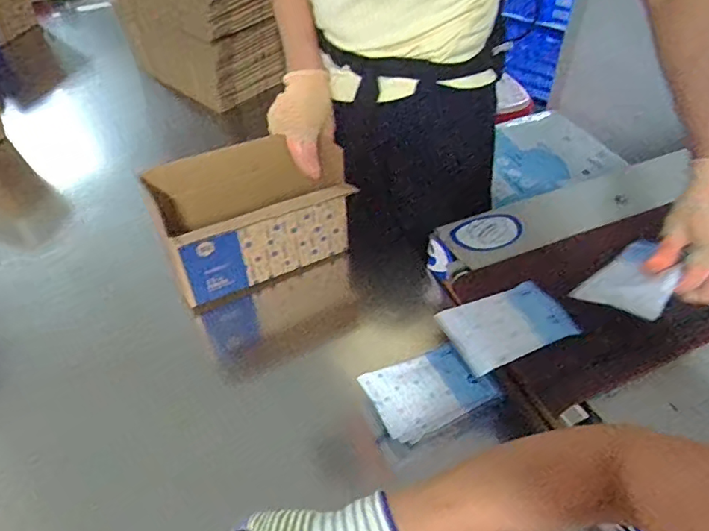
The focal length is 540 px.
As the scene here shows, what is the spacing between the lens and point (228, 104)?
1.146m

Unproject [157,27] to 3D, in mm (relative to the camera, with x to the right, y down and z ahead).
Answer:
(-403, -485, 1109)

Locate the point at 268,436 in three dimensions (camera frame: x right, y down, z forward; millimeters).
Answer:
(-194, 385, 1222)

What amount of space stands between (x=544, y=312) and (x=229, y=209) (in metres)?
0.440

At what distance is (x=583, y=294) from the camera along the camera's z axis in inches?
23.11

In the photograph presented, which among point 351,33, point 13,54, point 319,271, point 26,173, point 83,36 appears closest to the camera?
point 351,33

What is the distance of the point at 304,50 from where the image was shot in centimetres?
76.9

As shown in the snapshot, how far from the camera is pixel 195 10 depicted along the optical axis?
3.175 ft

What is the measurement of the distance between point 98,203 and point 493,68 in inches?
34.05

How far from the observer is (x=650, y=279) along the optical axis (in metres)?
0.580

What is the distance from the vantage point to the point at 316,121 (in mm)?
739

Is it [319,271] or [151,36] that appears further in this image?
[151,36]

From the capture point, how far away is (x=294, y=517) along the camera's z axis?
1.391ft

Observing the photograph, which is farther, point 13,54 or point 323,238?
point 13,54

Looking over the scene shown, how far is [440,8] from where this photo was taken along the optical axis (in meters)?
0.631

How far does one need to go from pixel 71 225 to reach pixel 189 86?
39.7cm

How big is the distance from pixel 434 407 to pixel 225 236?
0.333m

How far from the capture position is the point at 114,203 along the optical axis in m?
1.173

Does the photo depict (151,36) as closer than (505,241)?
No

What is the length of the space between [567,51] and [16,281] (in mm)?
1657

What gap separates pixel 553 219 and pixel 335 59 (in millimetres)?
472

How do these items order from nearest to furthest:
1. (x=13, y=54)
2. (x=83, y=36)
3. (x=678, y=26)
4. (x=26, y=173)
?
(x=678, y=26)
(x=26, y=173)
(x=13, y=54)
(x=83, y=36)

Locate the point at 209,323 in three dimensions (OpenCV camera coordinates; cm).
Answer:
(-20.4, 8.1, 76.5)
